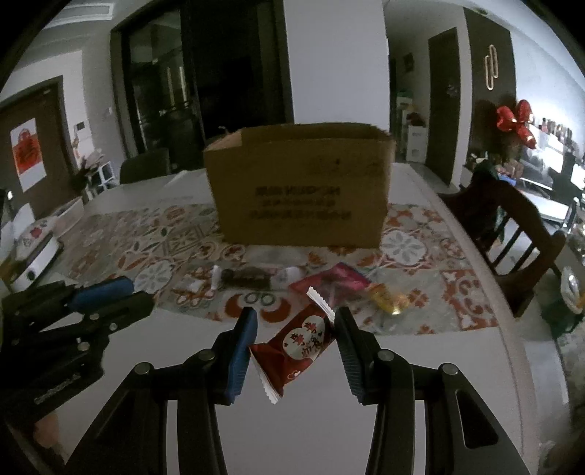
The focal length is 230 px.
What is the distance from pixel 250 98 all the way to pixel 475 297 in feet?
5.642

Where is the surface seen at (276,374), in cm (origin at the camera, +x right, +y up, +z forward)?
(-0.9, -5.8, 9.5)

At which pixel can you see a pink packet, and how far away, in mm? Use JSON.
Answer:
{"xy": [335, 283], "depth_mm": 234}

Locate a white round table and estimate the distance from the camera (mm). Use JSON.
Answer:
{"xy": [329, 420], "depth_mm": 141}

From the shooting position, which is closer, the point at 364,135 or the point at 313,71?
the point at 364,135

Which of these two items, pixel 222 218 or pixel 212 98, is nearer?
pixel 222 218

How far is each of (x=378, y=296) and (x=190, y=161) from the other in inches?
74.76

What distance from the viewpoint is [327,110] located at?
3.863 feet

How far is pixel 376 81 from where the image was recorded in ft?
3.279

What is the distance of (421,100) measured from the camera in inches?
101.18

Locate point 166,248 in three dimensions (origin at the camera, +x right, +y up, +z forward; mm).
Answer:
(-229, 6, 352)

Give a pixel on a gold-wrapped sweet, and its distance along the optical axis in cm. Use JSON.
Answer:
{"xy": [388, 298], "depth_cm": 21.5}

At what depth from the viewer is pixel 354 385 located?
2.91 inches

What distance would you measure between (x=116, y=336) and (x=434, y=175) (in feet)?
11.101

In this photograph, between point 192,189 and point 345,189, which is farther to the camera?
point 192,189

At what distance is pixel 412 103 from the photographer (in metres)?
2.906

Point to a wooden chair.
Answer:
[512, 234]

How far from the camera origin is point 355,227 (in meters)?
0.285

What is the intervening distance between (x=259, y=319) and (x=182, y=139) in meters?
1.851

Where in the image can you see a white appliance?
(33,256)

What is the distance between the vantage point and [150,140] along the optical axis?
1.523 meters

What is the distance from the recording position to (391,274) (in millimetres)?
263

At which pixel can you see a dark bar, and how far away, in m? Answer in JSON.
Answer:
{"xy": [244, 277], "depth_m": 0.258}
